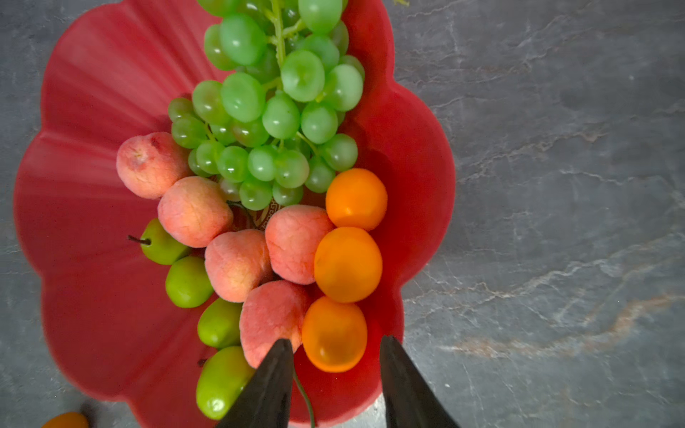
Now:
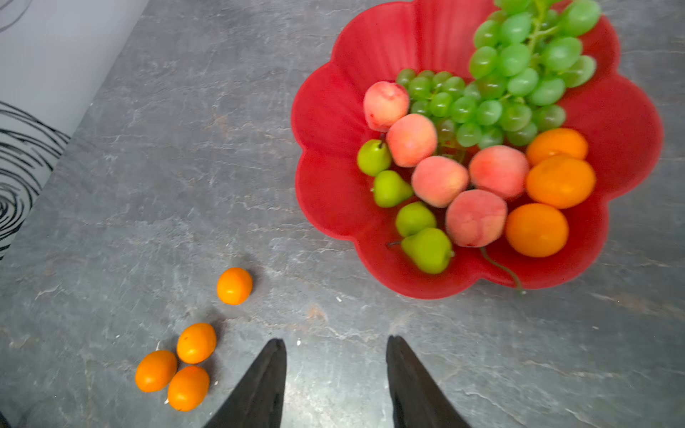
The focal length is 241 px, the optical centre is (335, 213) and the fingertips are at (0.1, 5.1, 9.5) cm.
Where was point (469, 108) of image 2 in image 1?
[236, 164]
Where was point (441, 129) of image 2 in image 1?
[225, 191]
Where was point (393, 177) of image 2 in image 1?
[183, 272]
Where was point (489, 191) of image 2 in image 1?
[279, 281]
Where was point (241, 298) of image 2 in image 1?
out of view
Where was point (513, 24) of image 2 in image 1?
[228, 36]
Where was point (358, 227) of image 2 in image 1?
[149, 359]
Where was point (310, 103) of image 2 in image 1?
[40, 199]
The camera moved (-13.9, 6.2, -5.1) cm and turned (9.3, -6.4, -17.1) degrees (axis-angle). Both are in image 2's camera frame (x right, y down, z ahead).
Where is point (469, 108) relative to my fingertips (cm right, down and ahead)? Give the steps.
In image 1: (236, 164)
Lens distortion: small
Corrected for the turn = (236, 164) rotated by (-9.3, 6.4, 17.1) degrees = (280, 183)
Disparity in x = 280 - 469 = -189 px
Pixels from centre = 280 - 335 = -55 px
Depth = (focal length × move right - pixels from centre × move ahead) / disparity = (241 × (-13.9) - (-55) × (-5.1)) / (-189) = (-3349.9 - 280.5) / (-189) = -3630.4 / (-189) = 19.2 cm
Right of the camera ≈ 10.7 cm
Down from the camera ≈ -7.8 cm
Offset = (right, down, depth) - fingertips = (10.7, -7.8, 19.2) - (0.1, 5.1, 9.5) = (10.6, -12.9, 9.7) cm
Between the fingers? no
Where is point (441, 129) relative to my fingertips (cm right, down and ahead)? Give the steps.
In image 1: (225, 191)
Lens distortion: small
Corrected for the turn = (225, 191) rotated by (-9.3, 6.4, 17.1) degrees = (262, 204)
Disparity in x = 262 - 441 = -179 px
Pixels from centre = 262 - 335 = -73 px
Depth = (focal length × move right - pixels from centre × move ahead) / disparity = (241 × (-13.9) - (-73) × (-5.1)) / (-179) = (-3349.9 - 372.3) / (-179) = -3722.2 / (-179) = 20.8 cm
Right of the camera ≈ 9.2 cm
Down from the camera ≈ -6.7 cm
Offset = (right, down, depth) - fingertips = (9.2, -6.7, 20.8) - (0.1, 5.1, 9.5) = (9.1, -11.8, 11.3) cm
Between the fingers? no
